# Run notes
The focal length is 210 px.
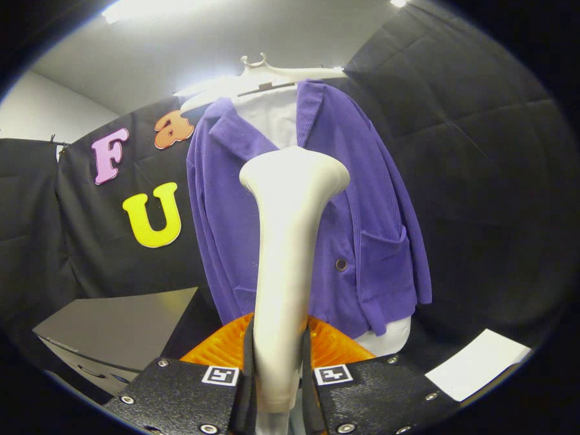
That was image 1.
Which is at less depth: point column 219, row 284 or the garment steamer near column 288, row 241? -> garment steamer near column 288, row 241
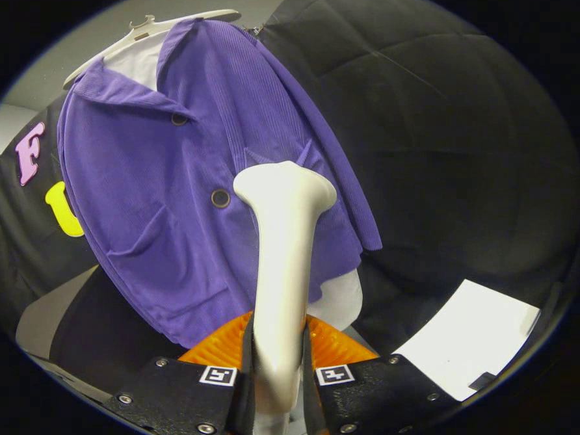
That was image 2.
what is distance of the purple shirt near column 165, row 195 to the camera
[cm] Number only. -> 23.3
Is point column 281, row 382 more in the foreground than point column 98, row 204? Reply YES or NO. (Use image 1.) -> YES
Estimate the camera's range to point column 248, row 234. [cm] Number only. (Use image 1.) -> 34.2
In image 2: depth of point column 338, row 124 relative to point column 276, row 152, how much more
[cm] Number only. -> 50.3
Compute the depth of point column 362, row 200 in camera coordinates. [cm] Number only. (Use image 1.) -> 36.4
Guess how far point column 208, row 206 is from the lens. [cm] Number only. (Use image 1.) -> 34.2
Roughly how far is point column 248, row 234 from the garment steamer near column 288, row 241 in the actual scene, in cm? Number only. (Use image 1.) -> 22.8
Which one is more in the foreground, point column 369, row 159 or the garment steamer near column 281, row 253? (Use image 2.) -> garment steamer near column 281, row 253
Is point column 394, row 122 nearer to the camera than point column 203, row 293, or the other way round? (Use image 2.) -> point column 203, row 293
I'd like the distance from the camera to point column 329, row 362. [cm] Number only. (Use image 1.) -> 7.5
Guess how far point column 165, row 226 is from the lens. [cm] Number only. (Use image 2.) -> 23.8
